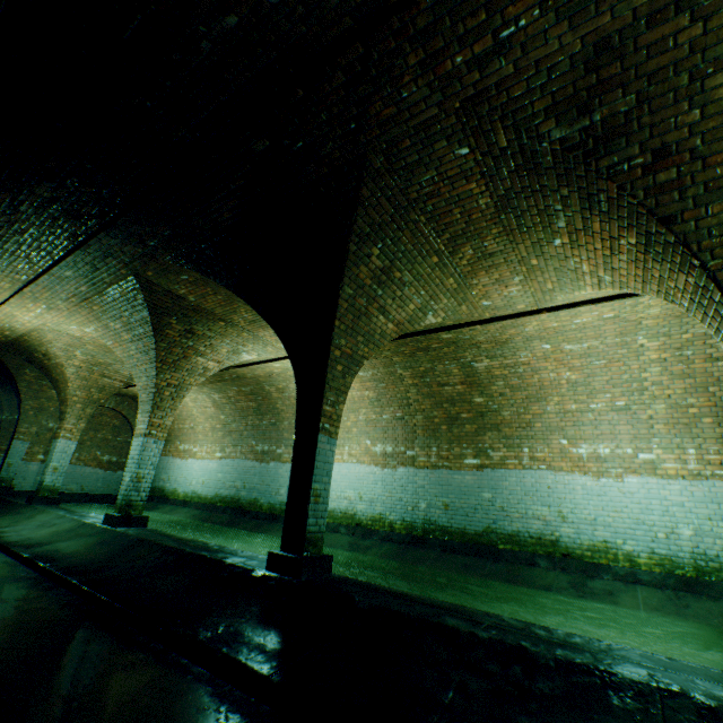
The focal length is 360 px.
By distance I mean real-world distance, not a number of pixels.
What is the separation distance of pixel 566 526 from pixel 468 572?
7.17 ft

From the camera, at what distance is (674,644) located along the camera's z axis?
489 cm

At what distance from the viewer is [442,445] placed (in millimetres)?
9234

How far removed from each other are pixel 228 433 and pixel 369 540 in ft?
24.5

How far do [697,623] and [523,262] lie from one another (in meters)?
5.91

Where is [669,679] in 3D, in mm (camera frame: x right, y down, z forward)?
(2210, 2283, 2596)

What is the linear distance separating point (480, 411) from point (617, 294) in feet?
13.0

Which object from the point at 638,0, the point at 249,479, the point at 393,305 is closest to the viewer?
the point at 638,0

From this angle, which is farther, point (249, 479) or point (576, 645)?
point (249, 479)

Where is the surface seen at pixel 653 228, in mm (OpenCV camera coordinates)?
(2671, -1214, 3307)

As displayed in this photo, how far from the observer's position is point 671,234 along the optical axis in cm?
317

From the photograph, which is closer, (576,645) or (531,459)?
(576,645)

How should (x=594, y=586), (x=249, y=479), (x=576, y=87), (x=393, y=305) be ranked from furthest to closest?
(x=249, y=479) > (x=594, y=586) > (x=393, y=305) > (x=576, y=87)

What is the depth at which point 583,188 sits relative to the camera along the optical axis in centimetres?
350

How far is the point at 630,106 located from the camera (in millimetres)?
2904

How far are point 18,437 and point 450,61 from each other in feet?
57.8

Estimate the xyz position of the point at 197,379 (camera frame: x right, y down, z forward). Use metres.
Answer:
(-3.98, 0.42, 8.75)

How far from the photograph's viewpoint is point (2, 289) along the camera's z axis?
7.38 metres

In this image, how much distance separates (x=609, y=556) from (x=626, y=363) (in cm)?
366

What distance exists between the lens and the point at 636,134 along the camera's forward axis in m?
3.00

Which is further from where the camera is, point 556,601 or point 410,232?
point 556,601

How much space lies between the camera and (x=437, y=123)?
134 inches

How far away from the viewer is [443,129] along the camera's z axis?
3.45 meters
